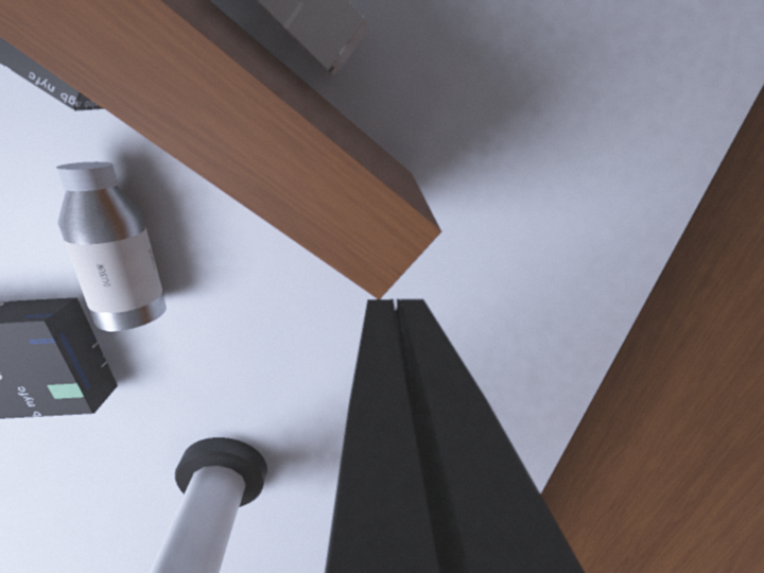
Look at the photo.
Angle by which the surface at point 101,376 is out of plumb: 0 degrees
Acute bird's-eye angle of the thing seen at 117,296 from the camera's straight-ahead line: 5 degrees
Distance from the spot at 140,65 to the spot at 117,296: 0.186m
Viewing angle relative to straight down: 27 degrees
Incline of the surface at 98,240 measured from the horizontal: 21 degrees
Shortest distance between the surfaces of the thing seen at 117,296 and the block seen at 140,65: 0.075m
